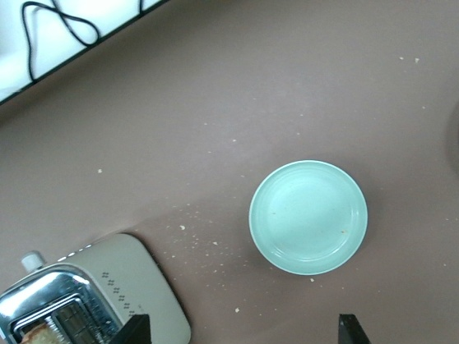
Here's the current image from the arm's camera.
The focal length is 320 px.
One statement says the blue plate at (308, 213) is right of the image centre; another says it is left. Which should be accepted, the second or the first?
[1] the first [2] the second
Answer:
[1] the first
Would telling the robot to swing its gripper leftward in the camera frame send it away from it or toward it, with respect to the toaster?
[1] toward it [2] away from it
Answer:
[1] toward it
